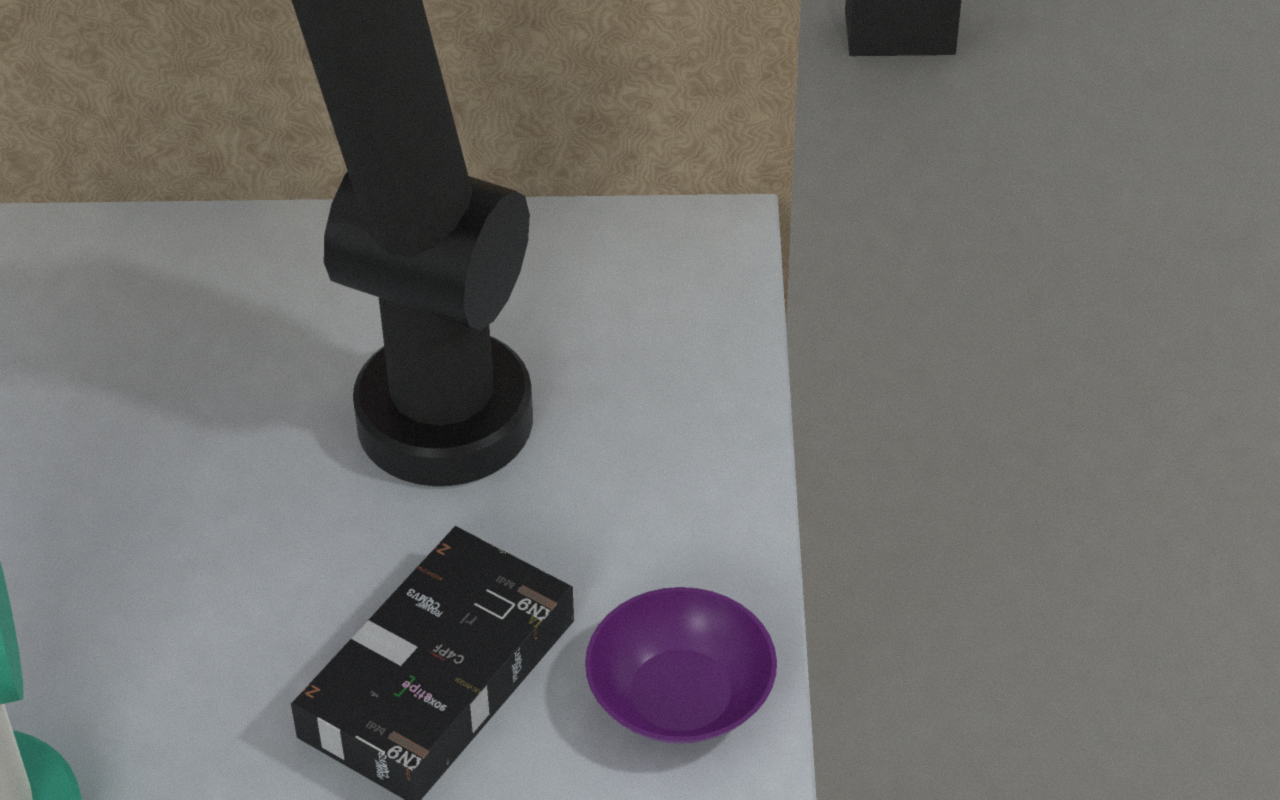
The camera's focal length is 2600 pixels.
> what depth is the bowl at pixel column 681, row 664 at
approx. 5 ft
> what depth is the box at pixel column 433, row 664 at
approx. 5 ft
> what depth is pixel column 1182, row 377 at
approx. 9 ft
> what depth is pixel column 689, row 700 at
approx. 5 ft
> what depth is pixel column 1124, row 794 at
approx. 7 ft
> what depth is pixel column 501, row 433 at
approx. 5 ft
